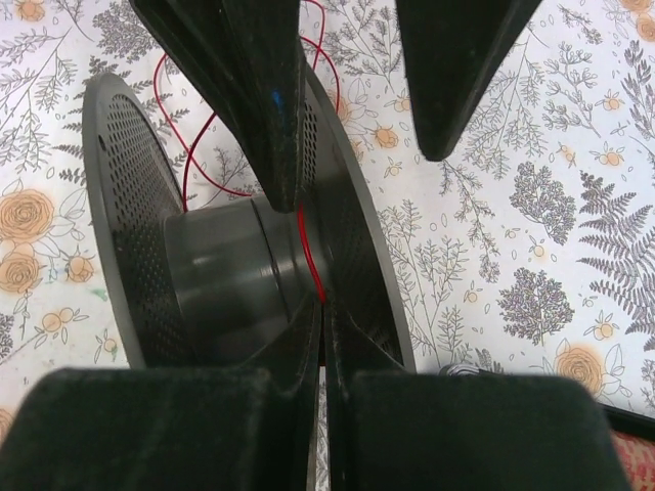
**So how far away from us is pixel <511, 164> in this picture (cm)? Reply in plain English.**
34 cm.

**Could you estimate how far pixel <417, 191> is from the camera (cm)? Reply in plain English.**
Close to 33 cm.

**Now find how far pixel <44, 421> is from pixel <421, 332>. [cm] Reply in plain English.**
About 29 cm apart.

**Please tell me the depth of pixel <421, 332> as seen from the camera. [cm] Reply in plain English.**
Estimated at 30 cm.

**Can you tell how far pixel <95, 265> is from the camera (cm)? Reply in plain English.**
I'd estimate 28 cm.

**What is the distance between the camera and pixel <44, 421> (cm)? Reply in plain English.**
3 cm or so.

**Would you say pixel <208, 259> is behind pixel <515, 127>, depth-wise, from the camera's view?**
Nope

